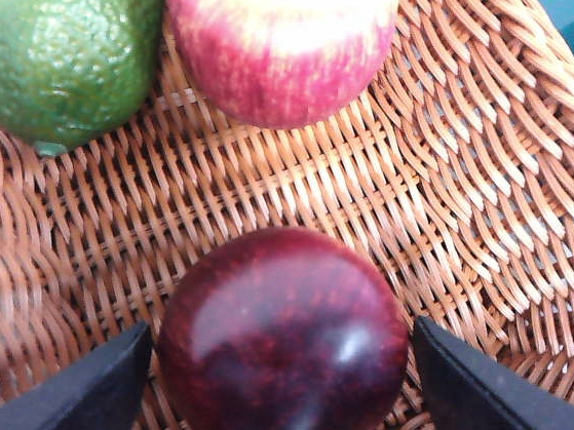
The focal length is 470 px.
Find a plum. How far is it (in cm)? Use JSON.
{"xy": [282, 349], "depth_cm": 9.8}
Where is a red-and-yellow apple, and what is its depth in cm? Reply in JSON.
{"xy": [276, 44], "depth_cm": 11.7}
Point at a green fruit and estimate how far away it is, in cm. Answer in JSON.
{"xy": [55, 51], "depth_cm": 12.6}
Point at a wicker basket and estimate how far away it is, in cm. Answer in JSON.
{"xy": [441, 180], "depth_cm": 17.0}
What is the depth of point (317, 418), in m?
0.098
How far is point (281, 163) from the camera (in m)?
0.176
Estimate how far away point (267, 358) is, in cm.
9.8
